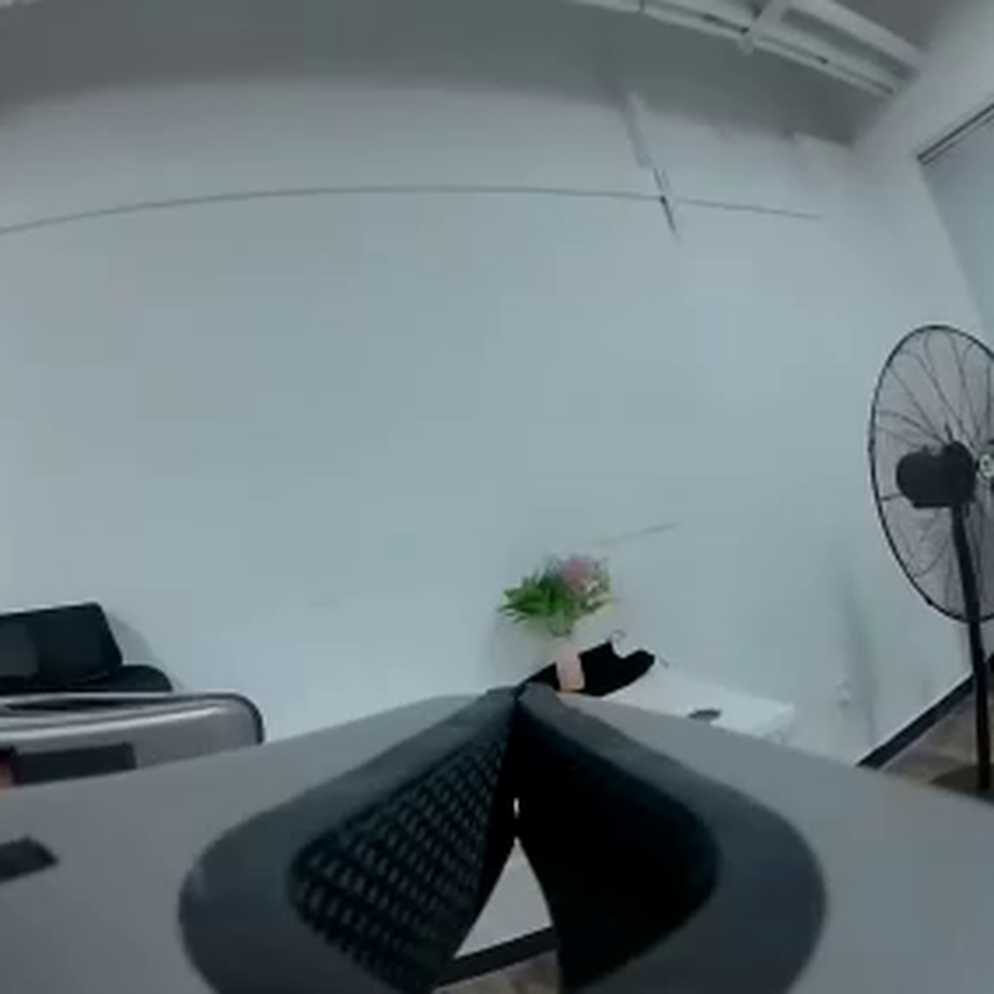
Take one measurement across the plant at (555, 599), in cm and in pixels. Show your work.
Physical span ≈ 21.9 cm
Edge pixels: (523, 622), (603, 566)
Span in pixels = √((603 - 523)² + (622 - 566)²) = 98 px
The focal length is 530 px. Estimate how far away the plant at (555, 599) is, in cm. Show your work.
Distance = focal length · physical span / span in pixels = 530 · 21.9 / 98 = 118.4 cm
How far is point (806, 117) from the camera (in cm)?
217.1
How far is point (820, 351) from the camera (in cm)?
176.1
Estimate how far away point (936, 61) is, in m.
1.670
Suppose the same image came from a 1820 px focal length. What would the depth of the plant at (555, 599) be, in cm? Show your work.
Distance = focal length · physical span / span in pixels = 1820 · 21.9 / 98 = 406.7 cm
